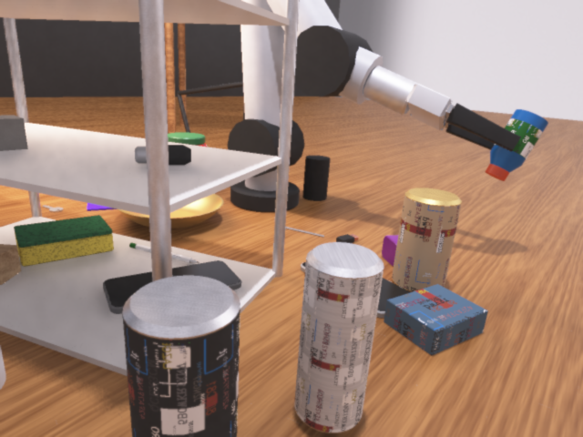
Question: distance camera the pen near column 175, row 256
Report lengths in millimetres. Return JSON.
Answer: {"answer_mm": 555}

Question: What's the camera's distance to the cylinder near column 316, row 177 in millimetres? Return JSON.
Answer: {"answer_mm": 863}

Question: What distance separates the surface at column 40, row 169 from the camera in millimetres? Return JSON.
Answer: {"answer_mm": 372}

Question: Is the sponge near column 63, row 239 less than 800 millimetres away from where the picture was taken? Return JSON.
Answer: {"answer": true}

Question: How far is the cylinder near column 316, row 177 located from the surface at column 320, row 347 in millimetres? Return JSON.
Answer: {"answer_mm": 603}

